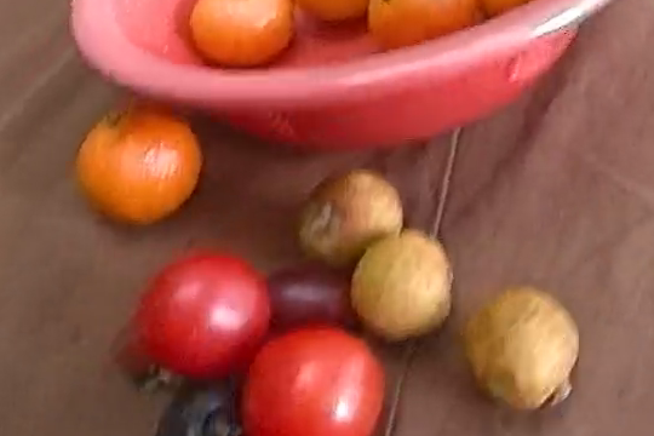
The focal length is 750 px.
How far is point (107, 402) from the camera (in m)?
0.20
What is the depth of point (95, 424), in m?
0.20
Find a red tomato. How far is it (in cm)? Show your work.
Location: (310, 397)
Opposite edges: (241, 398), (383, 398)
Apparent span = 383 - 241 = 142 px
True span ≈ 3.1 cm
Depth = focal length * true span / apparent span = 750 * 3.1 / 142 = 16.4 cm
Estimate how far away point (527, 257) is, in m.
0.19
